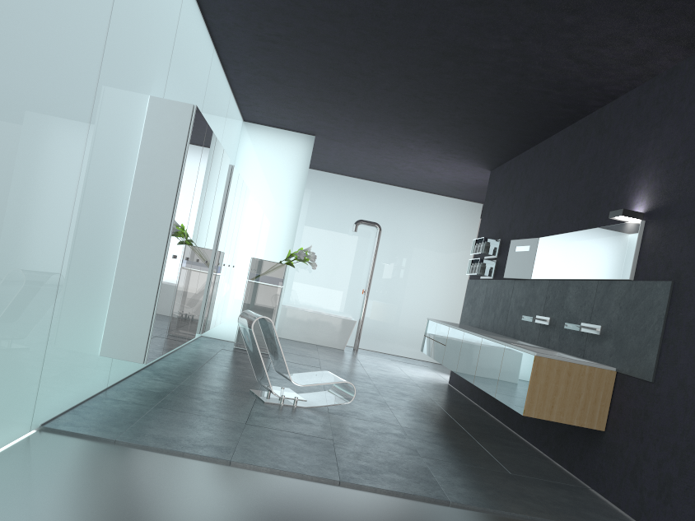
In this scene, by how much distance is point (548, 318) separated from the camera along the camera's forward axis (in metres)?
8.29

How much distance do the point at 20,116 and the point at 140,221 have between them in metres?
2.44

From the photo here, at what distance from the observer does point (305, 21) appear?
23.7ft

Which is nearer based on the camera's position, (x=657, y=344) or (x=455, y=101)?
(x=657, y=344)

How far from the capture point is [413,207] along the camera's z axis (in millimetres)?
16640

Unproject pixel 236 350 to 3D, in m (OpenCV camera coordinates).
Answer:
(-1.75, 1.42, 11.48)

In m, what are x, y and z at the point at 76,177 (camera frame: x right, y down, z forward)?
(-1.74, -0.53, 4.69)

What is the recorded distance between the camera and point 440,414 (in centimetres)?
896

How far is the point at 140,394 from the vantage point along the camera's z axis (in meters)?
6.56

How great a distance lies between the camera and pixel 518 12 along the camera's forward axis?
19.9 ft

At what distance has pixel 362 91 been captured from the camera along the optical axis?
30.7 ft

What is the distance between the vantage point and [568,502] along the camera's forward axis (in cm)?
570

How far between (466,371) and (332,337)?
6.95 m

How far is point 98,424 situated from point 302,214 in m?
11.5

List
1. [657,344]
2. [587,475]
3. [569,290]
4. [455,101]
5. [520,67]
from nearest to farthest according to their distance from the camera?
[657,344] → [587,475] → [520,67] → [569,290] → [455,101]

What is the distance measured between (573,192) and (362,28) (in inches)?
123

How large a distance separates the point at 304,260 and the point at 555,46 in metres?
6.08

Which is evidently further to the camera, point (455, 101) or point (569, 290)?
point (455, 101)

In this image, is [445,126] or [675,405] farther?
[445,126]

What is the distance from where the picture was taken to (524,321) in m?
9.13

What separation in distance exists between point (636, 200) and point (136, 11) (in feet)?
14.9

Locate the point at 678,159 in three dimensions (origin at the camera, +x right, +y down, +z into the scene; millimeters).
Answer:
(2717, -828, 6067)

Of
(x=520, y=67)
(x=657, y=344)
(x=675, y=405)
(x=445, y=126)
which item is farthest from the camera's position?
(x=445, y=126)
